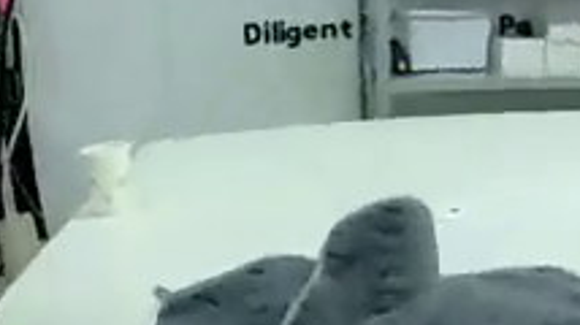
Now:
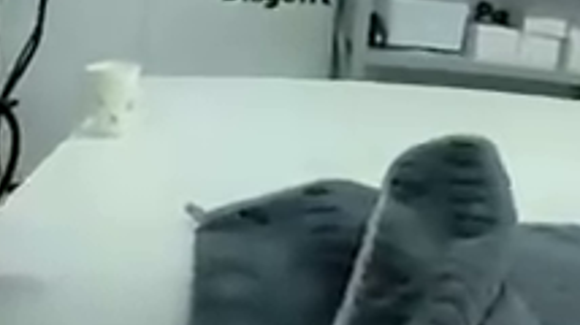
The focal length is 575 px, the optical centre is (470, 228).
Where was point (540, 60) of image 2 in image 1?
[569, 67]
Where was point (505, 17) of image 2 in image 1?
[529, 28]
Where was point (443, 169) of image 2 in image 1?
[370, 238]
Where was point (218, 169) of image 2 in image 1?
[199, 241]
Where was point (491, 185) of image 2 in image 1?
[413, 252]
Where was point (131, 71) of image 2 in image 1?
[121, 149]
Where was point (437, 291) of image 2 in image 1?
out of view
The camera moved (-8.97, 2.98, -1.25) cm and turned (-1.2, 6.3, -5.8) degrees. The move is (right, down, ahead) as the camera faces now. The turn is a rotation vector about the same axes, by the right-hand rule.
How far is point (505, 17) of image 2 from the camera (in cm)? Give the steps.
Match in image 1: (529, 28)
Lens distortion: too large to triangulate
Depth ≈ 295.9 cm
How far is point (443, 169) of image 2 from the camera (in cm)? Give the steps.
Match in image 1: (370, 238)
Lens distortion: small
With the camera's turn undone = (370, 238) rotated by (1.2, -6.3, 5.8) degrees = (304, 212)
Shift in x = 304 - 443 = -139 px
Pixels from centre = 304 - 470 = -166 px
Depth = (focal length × move right - pixels from centre × move ahead) / shift = (575 × (-8.97) - (-166) × (-1.25)) / (-139) = (-5157.75 - 207.5) / (-139) = -5365.25 / (-139) = 38.6 cm
